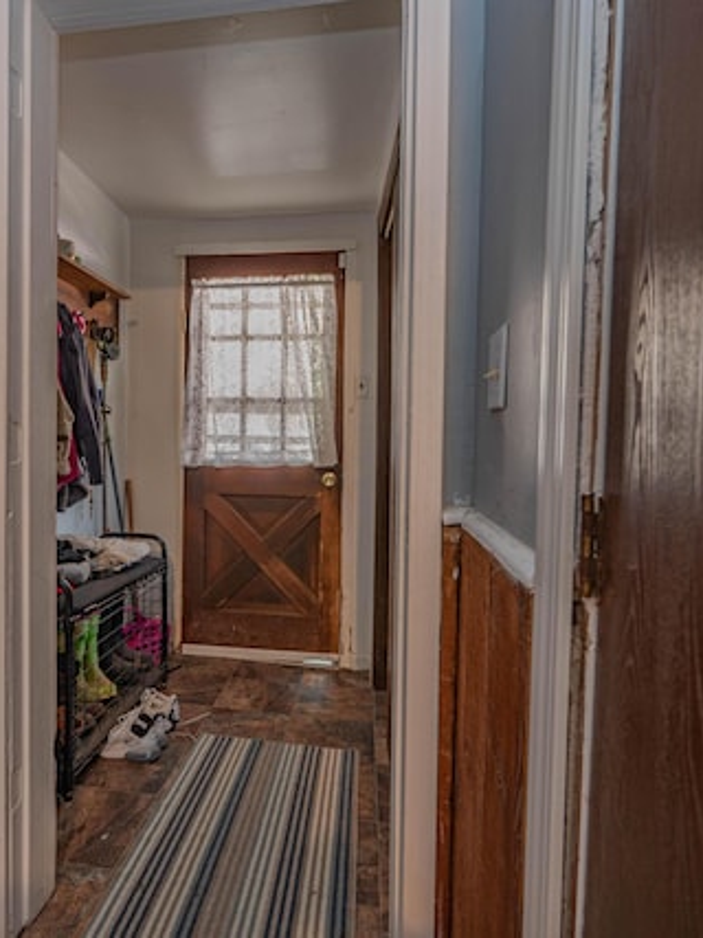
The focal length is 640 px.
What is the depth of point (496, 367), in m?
1.021
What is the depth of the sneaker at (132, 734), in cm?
242.1
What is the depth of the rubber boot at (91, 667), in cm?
240.0
